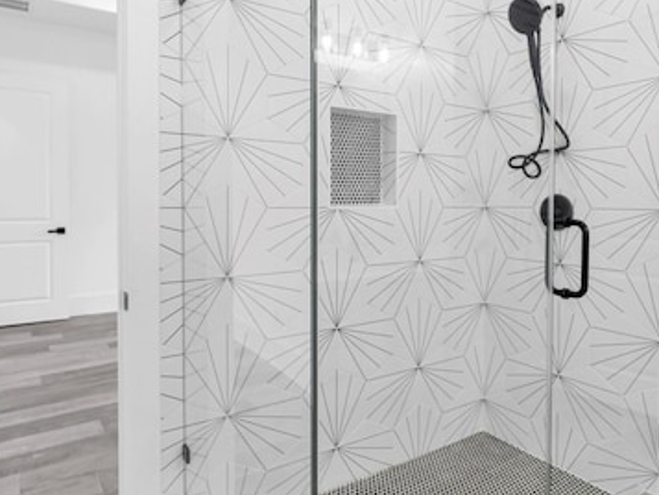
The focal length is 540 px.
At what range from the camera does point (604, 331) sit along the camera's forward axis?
1.82m

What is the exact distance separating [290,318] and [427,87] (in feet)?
3.78

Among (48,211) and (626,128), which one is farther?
(48,211)

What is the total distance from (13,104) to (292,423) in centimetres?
516

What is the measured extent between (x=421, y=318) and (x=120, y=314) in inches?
40.5

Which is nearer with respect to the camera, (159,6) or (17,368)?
(159,6)

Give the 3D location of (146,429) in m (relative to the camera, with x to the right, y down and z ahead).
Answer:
(-0.50, 0.51, 1.58)

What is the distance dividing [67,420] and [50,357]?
4.50 ft

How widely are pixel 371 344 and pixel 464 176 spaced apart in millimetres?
787

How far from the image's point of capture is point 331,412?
1.59 metres

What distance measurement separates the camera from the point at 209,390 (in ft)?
5.16

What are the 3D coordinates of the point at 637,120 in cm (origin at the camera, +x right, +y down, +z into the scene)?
(105, -43, 174)

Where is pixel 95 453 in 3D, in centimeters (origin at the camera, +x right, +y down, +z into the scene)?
(-101, 91, 250)

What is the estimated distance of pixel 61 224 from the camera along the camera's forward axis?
18.0ft

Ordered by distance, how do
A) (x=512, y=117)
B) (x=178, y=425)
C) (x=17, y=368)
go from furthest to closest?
1. (x=17, y=368)
2. (x=512, y=117)
3. (x=178, y=425)

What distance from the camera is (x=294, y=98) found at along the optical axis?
4.04 feet

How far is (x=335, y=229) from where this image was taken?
65.6 inches

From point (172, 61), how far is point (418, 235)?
3.25 feet

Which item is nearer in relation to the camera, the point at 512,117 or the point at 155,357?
the point at 155,357

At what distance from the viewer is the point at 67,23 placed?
5436mm

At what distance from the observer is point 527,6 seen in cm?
195

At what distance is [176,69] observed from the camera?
63.6 inches

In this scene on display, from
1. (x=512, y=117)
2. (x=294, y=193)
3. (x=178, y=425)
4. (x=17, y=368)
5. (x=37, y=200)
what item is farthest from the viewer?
(x=37, y=200)
